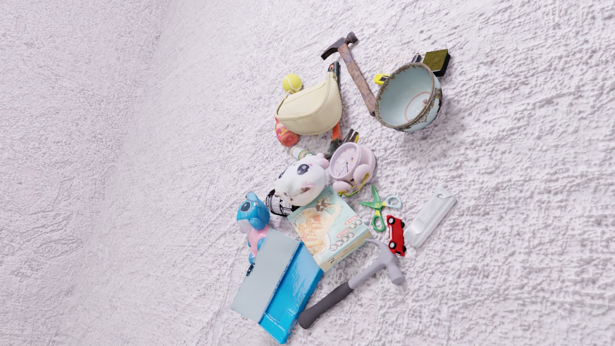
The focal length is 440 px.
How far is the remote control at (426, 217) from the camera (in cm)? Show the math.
Opposite edges: (449, 192), (408, 243)
True size parallel to the image plane ~ 13.4 cm
Apparent size = sqrt((449 - 408)**2 + (243 - 192)**2) = 65 px
Distance = focal length * true size / apparent size = 440 * 13.4 / 65 = 90.7 cm
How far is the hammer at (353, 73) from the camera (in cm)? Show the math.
Opposite edges: (322, 54), (374, 116)
True size parallel to the image plane ~ 22.8 cm
Apparent size = sqrt((374 - 322)**2 + (116 - 54)**2) = 81 px
Distance = focal length * true size / apparent size = 440 * 22.8 / 81 = 123.9 cm
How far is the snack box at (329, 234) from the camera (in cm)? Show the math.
Opposite edges: (310, 202), (349, 254)
True size parallel to the image plane ~ 15.9 cm
Apparent size = sqrt((349 - 310)**2 + (254 - 202)**2) = 65 px
Distance = focal length * true size / apparent size = 440 * 15.9 / 65 = 107.6 cm
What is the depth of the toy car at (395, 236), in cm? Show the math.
Opposite edges: (395, 216), (397, 255)
True size parallel to the image plane ~ 8.4 cm
Apparent size = sqrt((397 - 395)**2 + (255 - 216)**2) = 39 px
Distance = focal length * true size / apparent size = 440 * 8.4 / 39 = 94.8 cm
